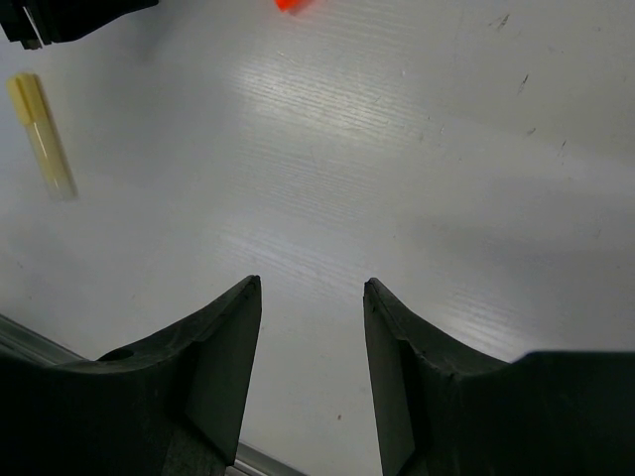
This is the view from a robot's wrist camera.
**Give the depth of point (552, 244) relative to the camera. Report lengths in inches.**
Somewhere near 9.6 in.

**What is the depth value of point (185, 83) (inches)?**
The depth is 12.0 in.

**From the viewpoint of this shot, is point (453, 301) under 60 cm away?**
Yes.

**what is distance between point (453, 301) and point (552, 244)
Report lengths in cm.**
Around 7.4 cm.

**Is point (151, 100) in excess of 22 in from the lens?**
No.

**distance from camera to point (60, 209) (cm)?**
I'd estimate 39.0 cm.

